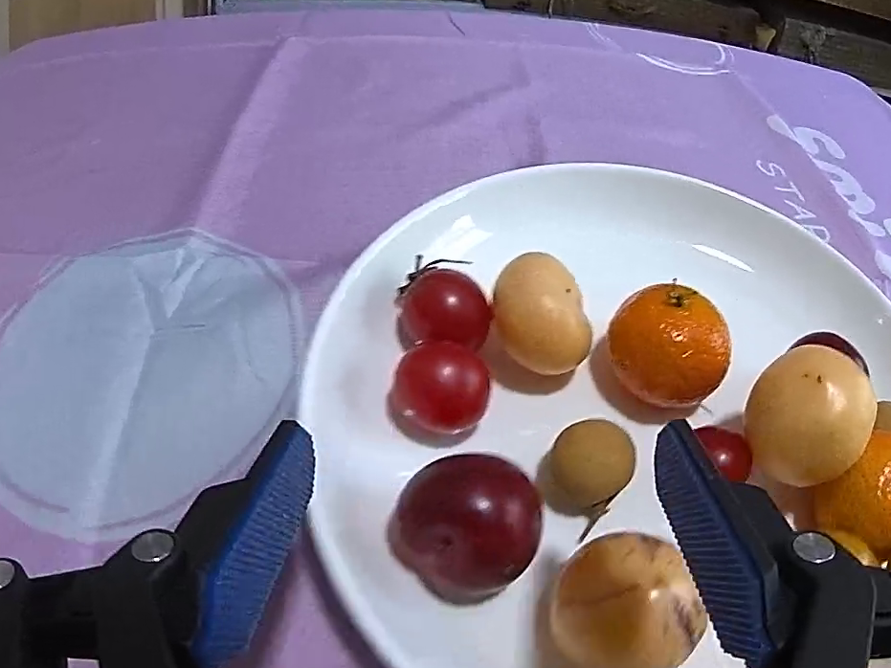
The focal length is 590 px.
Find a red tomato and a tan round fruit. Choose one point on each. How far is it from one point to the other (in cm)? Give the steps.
Red tomato: pixel (437, 382), depth ≈ 18.7 cm
Tan round fruit: pixel (810, 411), depth ≈ 15.9 cm
Gap across the image ≈ 11.6 cm
Depth gap = 18.7 - 15.9 = 2.8 cm
Distance = √(gap across the image² + depth gap²) = √(11.6² + 2.8²) = 11.9 cm
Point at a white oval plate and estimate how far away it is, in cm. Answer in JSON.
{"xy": [624, 231], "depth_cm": 27.5}
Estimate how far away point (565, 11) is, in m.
1.140
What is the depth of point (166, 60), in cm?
40.9
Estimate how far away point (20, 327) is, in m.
0.215
